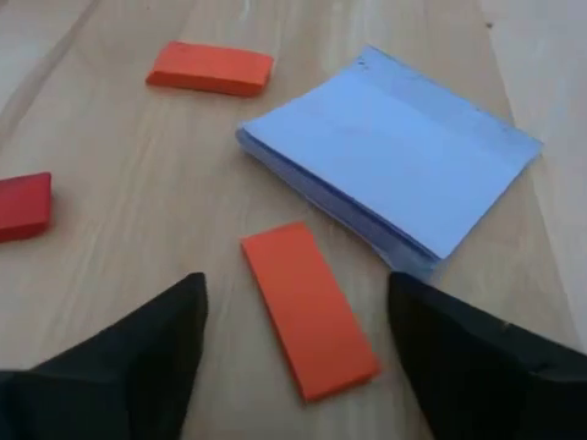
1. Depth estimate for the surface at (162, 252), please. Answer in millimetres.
About 95 millimetres
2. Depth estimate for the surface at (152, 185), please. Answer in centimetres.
About 10.4 centimetres
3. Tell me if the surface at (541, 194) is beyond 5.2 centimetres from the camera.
Yes
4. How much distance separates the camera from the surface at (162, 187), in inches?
About 4.1 inches
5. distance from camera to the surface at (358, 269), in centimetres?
About 10.3 centimetres
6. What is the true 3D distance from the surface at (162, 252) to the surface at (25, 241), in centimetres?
About 3.5 centimetres
